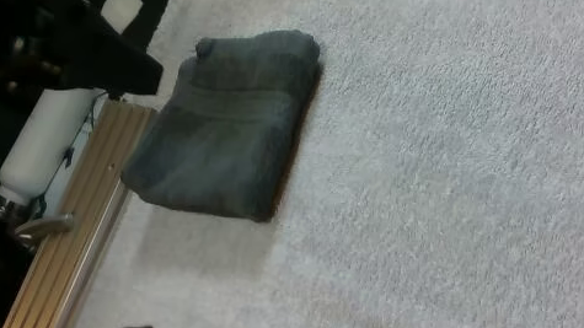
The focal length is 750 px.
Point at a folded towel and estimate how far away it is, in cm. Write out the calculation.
Position in the image: (226, 125)
Endpoints: (192, 212), (251, 37)
Size in pixels = √((251 − 192)² + (212 − 37)²) = 185 px
Actual size ≈ 14.8 cm
Depth = focal length × actual size / size in pixels = 750 × 14.8 / 185 = 60.0 cm
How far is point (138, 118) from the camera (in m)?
0.668
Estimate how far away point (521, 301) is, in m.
0.418
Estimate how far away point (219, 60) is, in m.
0.607
